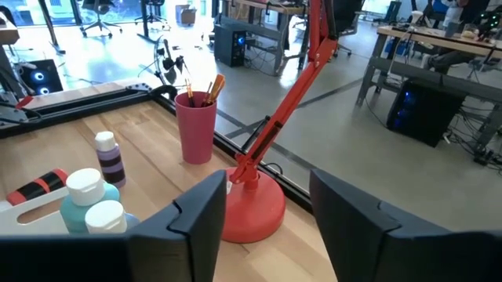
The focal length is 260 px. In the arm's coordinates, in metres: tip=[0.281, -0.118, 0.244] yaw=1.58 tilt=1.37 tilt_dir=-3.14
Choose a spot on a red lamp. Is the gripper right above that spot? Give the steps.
Red lamp: pixel (259, 204)
Where the gripper would land: below the picture
Offset right in the picture ≈ 0.014 m
Offset up in the picture ≈ 0.203 m
Picture right, in the arm's axes = (cos(yaw), sin(yaw)) = (cos(1.58), sin(1.58)) = (-0.009, 1.000)
Picture up, in the arm's axes = (-sin(yaw), cos(yaw)) = (-1.000, -0.009)
Move = offset right × picture right + offset up × picture up = 0.014 × (-0.009, 1.000) + 0.203 × (-1.000, -0.009) = (-0.203, 0.012) m
New position = tip + move = (0.281, -0.118) + (-0.203, 0.012) = (0.078, -0.106) m
Distance to move = √((-0.203)² + 0.012²) = 0.203 m
Lined up (within 0.02 m)? 0.203 ≥ 0.02, so no
